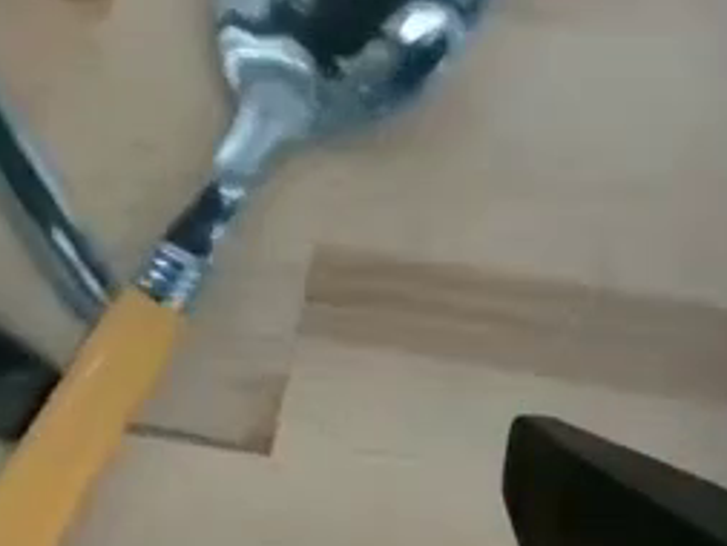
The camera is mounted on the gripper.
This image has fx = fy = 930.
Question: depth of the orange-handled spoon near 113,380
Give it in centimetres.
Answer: About 16.7 centimetres from the camera.

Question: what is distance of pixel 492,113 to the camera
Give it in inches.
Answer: 7.0 inches or so.

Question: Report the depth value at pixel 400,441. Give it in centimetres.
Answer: Depth: 18.9 centimetres.

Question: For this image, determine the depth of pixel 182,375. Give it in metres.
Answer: Maybe 0.177 metres.

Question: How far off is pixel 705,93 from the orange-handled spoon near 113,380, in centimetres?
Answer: Around 11.8 centimetres.

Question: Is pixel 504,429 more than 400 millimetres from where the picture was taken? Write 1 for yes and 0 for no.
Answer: 0

